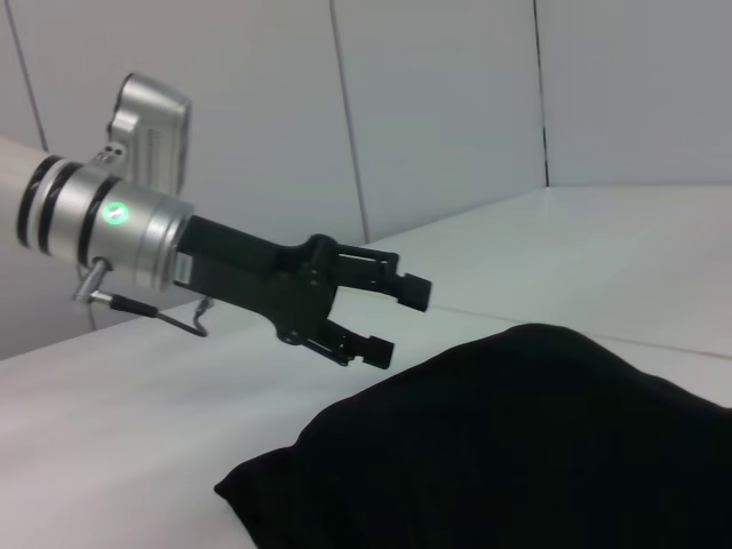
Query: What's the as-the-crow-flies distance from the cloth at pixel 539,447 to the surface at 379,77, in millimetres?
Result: 715 millimetres
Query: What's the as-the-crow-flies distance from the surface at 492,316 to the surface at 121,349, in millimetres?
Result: 356 millimetres
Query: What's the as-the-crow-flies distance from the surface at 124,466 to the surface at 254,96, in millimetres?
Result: 563 millimetres
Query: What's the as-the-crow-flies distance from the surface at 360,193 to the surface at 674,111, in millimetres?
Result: 475 millimetres
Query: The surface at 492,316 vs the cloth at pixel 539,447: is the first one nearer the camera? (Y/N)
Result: N
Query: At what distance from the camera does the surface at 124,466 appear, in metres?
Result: 0.433 metres
